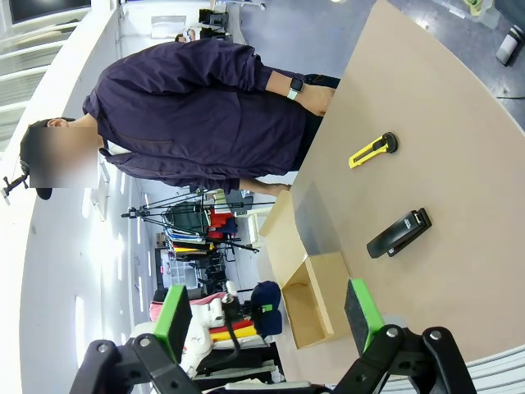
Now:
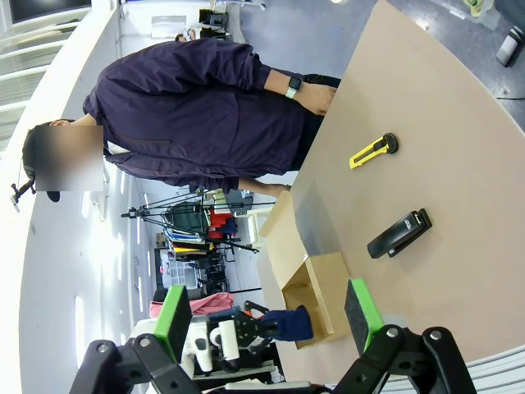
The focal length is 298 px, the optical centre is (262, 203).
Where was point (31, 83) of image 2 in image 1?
[31, 83]
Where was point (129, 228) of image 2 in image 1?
[129, 228]
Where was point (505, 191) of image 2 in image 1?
[505, 191]
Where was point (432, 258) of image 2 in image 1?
[432, 257]
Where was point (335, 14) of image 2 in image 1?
[334, 14]
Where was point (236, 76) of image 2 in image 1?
[238, 77]
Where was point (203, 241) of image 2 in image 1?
[203, 241]
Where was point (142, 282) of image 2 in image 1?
[142, 282]
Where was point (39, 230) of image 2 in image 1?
[40, 230]
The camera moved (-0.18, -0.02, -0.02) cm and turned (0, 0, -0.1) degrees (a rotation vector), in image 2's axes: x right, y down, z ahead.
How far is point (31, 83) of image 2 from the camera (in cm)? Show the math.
Same point in image 1: (31, 83)
Lens distortion: too large to triangulate
Depth: about 298.8 cm
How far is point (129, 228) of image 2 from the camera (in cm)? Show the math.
Same point in image 1: (129, 228)
Lens distortion: too large to triangulate
Depth: about 572.5 cm
